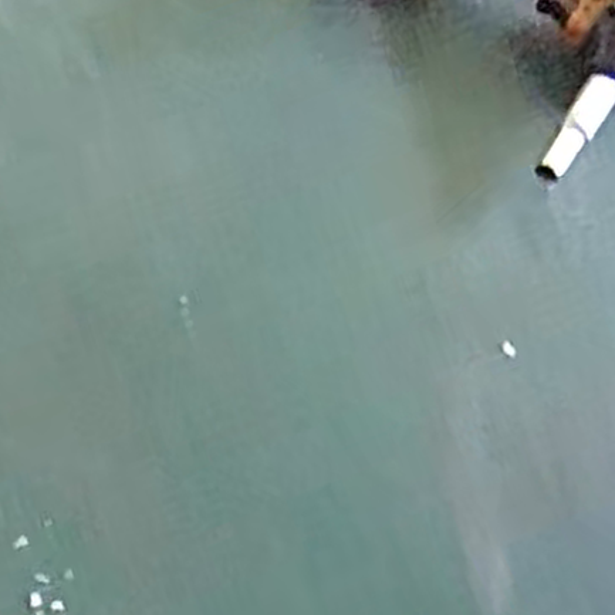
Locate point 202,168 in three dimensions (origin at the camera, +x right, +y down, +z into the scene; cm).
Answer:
(-6.7, -8.9, 69.5)

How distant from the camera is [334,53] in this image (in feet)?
2.377

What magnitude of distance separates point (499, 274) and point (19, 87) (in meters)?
0.354

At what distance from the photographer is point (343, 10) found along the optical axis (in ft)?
2.433

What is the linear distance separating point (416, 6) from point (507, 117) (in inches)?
4.26

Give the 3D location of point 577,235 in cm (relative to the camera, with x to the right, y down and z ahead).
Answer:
(15.9, -4.3, 65.7)

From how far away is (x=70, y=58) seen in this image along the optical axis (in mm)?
763

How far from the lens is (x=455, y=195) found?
673 mm

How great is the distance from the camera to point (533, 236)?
65.6 centimetres

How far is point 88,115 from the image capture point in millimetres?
739

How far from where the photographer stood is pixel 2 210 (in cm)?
69.0

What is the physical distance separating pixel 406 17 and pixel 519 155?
0.133m

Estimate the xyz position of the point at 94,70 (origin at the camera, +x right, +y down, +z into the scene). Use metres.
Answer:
(-0.149, -0.167, 0.760)

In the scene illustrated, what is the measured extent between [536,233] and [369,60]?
0.165 metres

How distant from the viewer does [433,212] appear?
26.20 inches

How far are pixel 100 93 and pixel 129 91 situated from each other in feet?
0.068

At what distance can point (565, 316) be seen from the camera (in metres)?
0.634

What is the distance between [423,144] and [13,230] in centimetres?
26.3
